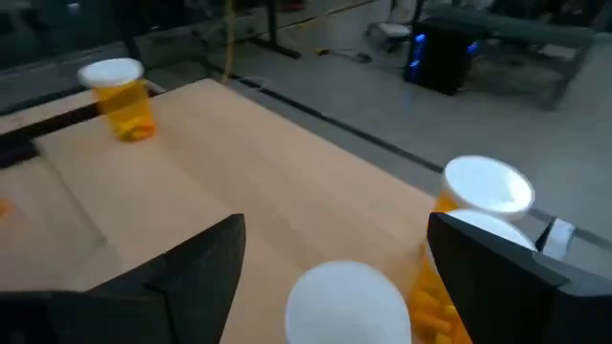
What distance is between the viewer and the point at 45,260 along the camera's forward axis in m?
0.356

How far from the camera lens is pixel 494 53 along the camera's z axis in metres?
2.923

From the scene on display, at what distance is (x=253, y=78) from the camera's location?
2.586 metres

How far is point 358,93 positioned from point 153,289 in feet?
8.190

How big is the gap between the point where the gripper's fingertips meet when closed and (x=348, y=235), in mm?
109

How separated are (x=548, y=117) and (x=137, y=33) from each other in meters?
3.690

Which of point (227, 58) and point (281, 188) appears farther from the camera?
point (227, 58)

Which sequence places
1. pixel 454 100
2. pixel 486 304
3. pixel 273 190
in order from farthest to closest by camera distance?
pixel 454 100
pixel 273 190
pixel 486 304

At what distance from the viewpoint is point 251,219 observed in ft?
0.728

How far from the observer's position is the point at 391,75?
2.712 m

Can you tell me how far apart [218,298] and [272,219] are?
140mm

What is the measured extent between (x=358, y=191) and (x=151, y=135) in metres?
0.208

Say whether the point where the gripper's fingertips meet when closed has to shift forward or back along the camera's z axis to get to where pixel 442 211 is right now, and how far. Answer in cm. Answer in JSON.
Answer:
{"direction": "forward", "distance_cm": 6.3}

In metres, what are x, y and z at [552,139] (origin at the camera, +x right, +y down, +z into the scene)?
(1.592, -0.209, 2.028)

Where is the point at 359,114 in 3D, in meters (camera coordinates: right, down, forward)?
(0.335, -0.405, 2.186)

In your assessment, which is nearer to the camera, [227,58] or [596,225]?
[596,225]

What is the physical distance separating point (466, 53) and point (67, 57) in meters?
3.292

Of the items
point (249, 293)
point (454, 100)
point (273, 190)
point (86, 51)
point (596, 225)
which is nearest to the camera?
point (249, 293)

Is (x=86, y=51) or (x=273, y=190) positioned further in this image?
(x=86, y=51)

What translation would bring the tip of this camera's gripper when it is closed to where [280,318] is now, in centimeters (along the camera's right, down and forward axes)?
(-2.8, 6.3, 6.1)

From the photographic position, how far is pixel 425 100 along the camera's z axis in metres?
2.372

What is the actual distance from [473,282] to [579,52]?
123.53 inches

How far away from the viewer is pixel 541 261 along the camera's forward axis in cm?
6.8

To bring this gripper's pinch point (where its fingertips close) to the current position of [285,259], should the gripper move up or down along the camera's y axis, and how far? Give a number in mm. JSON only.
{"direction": "down", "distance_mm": 38}

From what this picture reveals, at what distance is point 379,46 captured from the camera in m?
3.264

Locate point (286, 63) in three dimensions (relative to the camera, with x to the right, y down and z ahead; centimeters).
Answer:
(-23.3, -99.9, 285.5)

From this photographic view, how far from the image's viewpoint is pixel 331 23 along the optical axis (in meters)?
3.882
